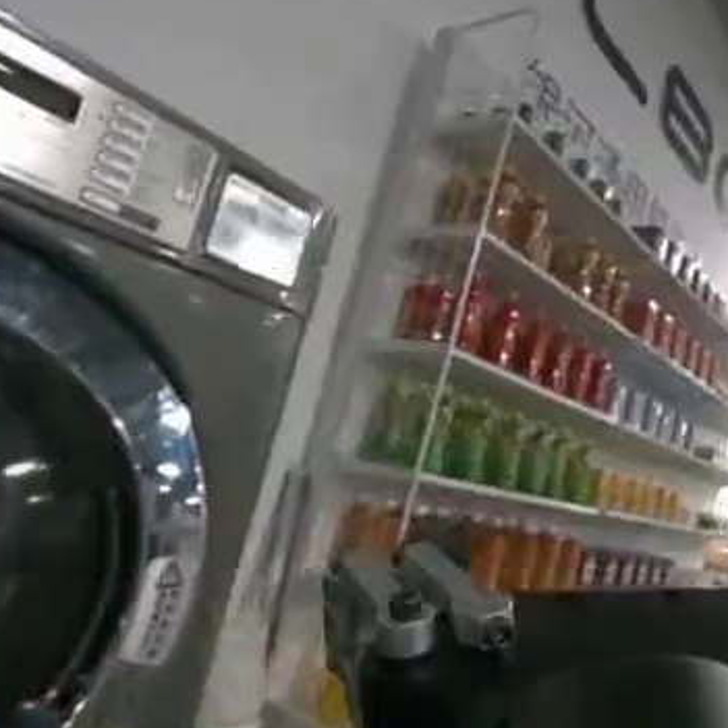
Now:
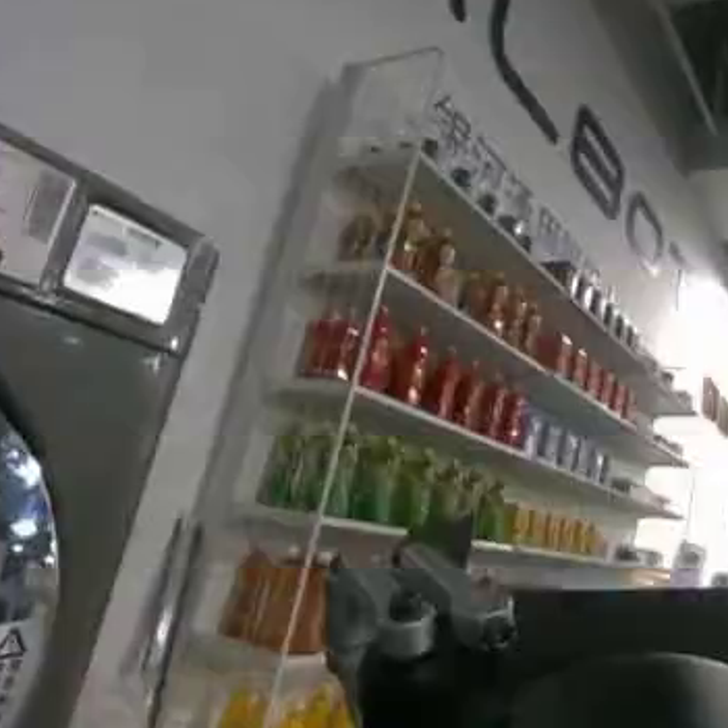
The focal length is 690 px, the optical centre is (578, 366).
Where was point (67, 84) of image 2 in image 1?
[190, 57]
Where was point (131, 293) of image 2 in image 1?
[260, 256]
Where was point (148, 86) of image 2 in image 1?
[260, 57]
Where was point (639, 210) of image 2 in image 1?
out of view
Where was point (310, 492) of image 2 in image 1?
[407, 450]
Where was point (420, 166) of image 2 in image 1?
[514, 131]
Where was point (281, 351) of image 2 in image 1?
[380, 312]
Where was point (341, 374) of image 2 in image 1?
[436, 336]
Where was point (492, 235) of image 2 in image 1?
[584, 200]
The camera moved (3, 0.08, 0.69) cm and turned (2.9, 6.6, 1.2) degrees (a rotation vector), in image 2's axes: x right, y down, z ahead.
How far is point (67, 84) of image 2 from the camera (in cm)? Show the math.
Match in image 1: (190, 57)
Lens distortion: too large to triangulate
Estimated depth ≈ 147.6 cm
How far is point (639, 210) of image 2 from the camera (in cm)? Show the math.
Match in image 1: out of view, so can't triangulate
Estimated depth ≈ 451.9 cm
